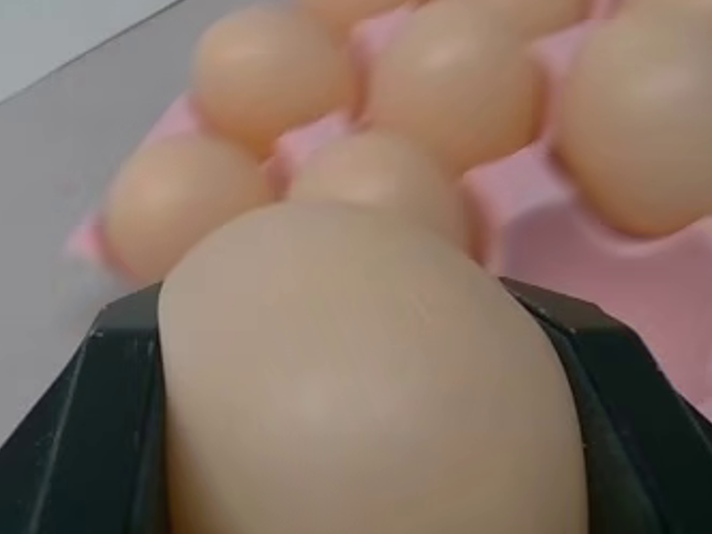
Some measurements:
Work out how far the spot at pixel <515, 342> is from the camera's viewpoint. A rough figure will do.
8 cm
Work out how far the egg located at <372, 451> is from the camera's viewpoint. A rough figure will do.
7 cm
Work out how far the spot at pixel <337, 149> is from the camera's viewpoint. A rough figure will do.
17 cm
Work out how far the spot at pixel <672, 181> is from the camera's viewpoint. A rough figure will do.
16 cm
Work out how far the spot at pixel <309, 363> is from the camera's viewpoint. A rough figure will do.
7 cm
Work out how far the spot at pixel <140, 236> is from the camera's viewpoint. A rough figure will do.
17 cm
